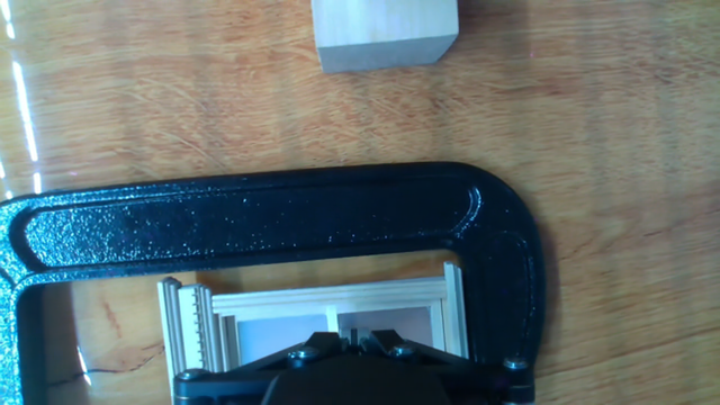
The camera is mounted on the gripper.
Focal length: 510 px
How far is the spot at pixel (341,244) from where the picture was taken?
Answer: ~25.4 centimeters
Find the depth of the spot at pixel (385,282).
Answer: ~25.9 centimeters
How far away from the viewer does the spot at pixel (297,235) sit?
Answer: ~25.3 centimeters
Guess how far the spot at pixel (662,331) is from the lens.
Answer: ~27.6 centimeters
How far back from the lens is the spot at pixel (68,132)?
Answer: ~25.8 centimeters
